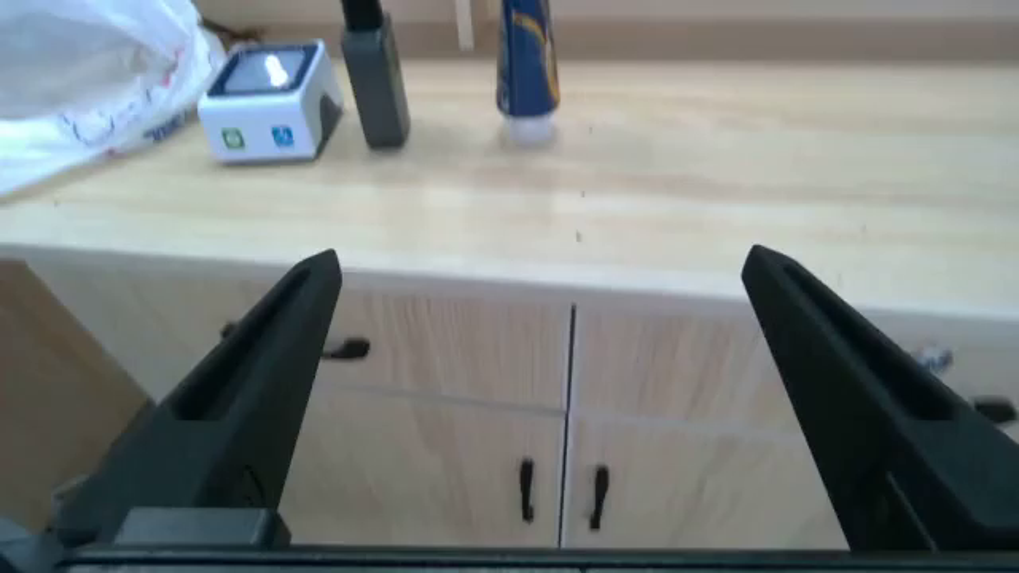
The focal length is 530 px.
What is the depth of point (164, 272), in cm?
40.6
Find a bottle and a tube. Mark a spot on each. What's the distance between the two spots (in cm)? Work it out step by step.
Bottle: pixel (374, 88), depth ≈ 44.2 cm
Tube: pixel (526, 64), depth ≈ 40.9 cm
Offset across the image ≈ 12.6 cm
Depth offset = 44.2 - 40.9 = 3.3 cm
Distance = √(offset across the image² + depth offset²) = √(12.6² + 3.3²) = 13.0 cm
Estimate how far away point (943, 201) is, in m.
0.39
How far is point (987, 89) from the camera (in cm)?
49.2
